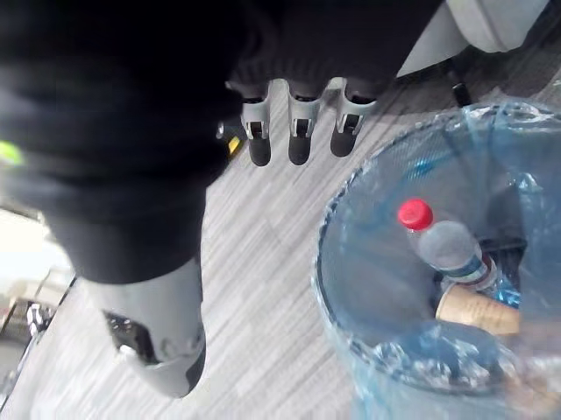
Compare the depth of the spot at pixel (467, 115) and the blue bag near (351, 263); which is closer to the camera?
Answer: spot at pixel (467, 115)
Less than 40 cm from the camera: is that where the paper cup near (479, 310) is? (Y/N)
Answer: Y
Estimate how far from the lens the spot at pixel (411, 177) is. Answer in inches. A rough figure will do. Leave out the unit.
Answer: 11
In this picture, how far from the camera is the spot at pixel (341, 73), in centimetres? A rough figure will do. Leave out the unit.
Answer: 6
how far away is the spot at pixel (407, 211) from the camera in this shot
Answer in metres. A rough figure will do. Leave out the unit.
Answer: 0.25
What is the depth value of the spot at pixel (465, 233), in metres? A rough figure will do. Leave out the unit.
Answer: 0.26
